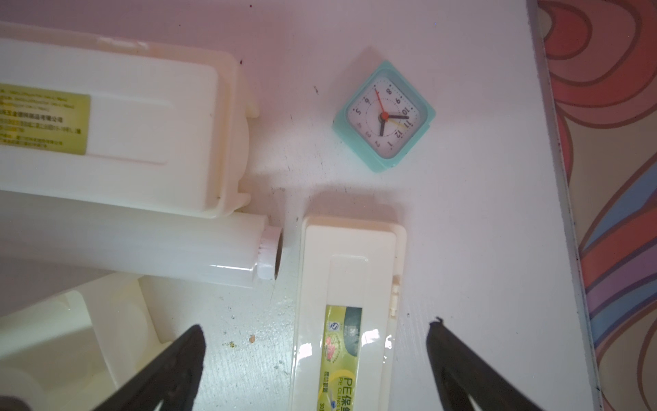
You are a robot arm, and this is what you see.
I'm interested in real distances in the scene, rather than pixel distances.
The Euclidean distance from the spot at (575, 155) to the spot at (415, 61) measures 18.6 centimeters.
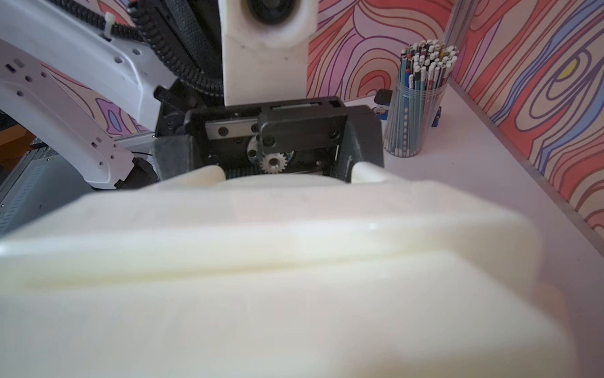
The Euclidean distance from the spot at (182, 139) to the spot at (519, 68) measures 62.8 centimeters.
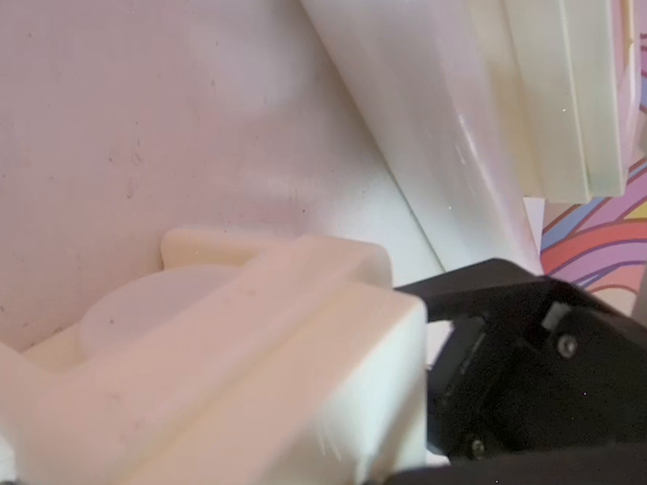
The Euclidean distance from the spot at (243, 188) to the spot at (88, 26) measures 8.1 centimeters.
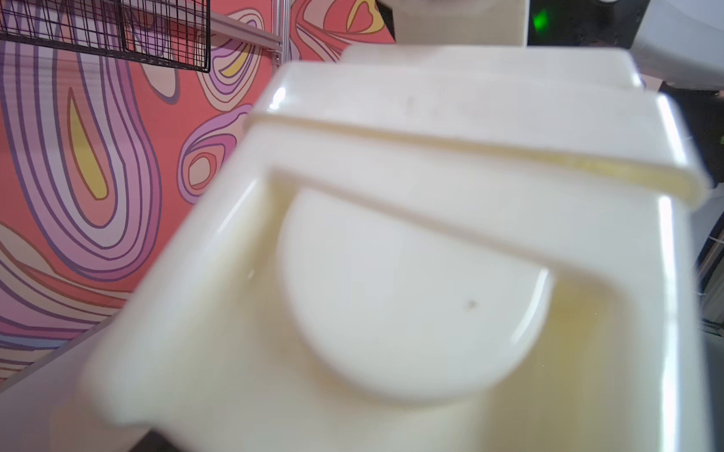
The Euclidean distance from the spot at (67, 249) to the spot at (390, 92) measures 56.4 centimeters.
